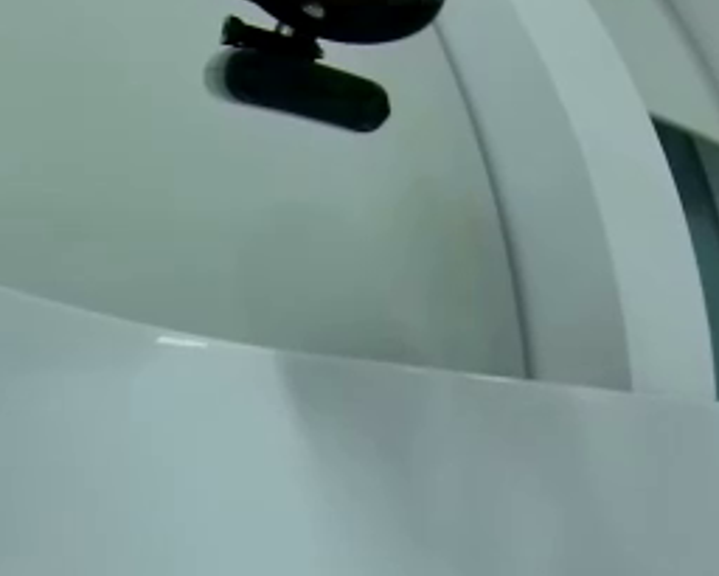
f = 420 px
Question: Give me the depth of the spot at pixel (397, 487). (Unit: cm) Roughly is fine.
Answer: approx. 30 cm

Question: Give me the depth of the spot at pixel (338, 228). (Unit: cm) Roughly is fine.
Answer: approx. 61 cm

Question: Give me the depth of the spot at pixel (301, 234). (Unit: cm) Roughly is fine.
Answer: approx. 59 cm

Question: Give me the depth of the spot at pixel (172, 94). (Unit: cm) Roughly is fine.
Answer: approx. 60 cm

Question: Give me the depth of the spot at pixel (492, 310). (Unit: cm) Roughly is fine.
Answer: approx. 66 cm

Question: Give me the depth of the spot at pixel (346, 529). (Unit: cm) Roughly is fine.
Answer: approx. 27 cm

